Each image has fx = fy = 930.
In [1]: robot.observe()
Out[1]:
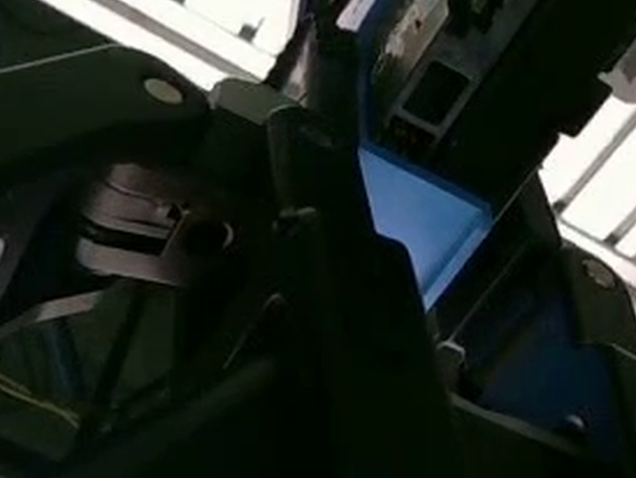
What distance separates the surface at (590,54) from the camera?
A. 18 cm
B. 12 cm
B.
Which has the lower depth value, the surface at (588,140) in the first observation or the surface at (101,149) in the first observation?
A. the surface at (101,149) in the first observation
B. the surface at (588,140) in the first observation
A.
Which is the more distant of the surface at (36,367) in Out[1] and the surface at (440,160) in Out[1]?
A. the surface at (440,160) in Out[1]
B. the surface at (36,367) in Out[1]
B.
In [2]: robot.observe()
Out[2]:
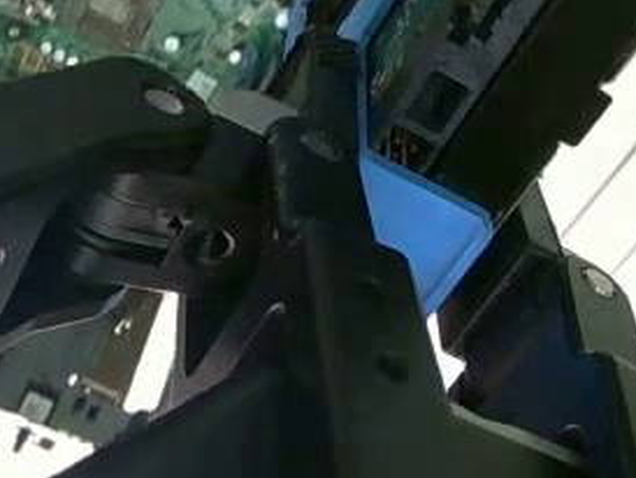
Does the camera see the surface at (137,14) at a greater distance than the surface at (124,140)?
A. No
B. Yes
B.
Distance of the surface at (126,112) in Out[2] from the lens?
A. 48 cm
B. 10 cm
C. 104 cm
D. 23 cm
B.
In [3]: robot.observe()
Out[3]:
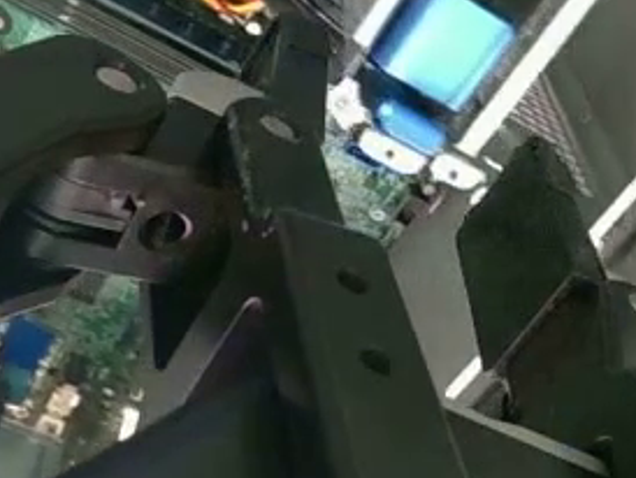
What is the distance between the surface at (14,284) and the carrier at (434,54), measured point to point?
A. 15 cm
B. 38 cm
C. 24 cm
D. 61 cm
A.
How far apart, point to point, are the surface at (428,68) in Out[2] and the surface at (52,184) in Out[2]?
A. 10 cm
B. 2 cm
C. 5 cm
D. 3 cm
C.
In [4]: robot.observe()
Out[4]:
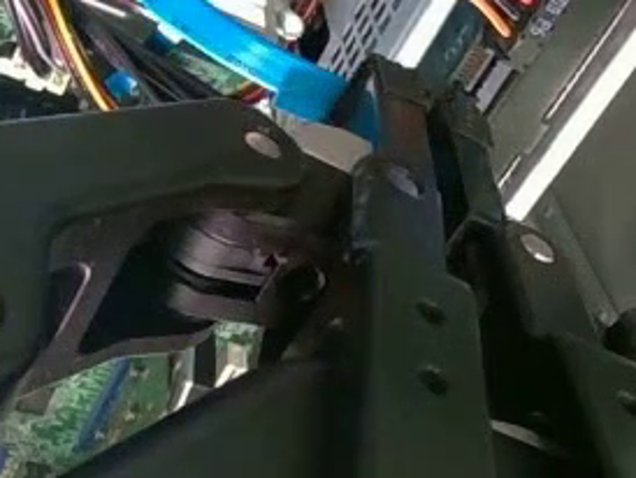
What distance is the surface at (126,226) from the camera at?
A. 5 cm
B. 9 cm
B.
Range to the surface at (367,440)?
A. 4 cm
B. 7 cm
B.
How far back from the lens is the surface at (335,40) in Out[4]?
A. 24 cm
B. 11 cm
A.
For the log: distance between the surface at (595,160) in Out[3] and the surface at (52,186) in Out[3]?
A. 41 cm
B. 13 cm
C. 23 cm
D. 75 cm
C.
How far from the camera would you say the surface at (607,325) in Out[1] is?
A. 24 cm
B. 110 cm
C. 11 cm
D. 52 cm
C.
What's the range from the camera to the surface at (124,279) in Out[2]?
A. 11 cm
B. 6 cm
A.
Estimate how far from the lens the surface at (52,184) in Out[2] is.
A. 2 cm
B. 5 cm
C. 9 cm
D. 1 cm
C.
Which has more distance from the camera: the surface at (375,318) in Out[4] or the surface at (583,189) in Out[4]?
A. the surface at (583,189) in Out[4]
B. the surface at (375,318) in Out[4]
A.
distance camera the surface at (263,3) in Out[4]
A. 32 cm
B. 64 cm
A.
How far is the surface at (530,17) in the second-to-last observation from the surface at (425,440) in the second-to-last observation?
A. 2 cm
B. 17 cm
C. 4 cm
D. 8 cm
B.
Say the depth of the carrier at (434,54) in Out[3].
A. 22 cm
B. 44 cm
A.
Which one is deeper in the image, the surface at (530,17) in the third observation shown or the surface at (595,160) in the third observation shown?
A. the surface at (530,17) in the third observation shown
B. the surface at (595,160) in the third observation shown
B.
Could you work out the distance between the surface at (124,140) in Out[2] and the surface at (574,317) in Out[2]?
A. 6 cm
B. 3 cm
A.
